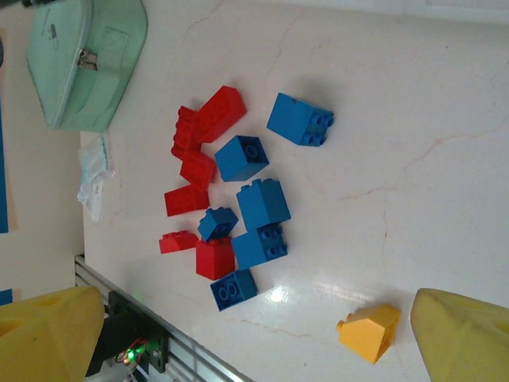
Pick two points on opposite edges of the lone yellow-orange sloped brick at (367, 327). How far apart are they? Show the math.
Physical size ≈ 4.3 cm
Edge pixels: (352, 350), (385, 303)
Apparent size = √((385 - 352)² + (350 - 303)²) = 57 px
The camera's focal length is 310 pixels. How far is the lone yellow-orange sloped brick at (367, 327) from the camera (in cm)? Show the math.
Depth = focal length × physical size / apparent size = 310 × 4.3 / 57 = 23.4 cm
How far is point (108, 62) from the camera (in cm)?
45.1
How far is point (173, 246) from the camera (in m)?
0.385
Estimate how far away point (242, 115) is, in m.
0.331
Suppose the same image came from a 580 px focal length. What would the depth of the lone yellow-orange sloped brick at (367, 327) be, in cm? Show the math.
Depth = focal length × physical size / apparent size = 580 × 4.3 / 57 = 43.8 cm
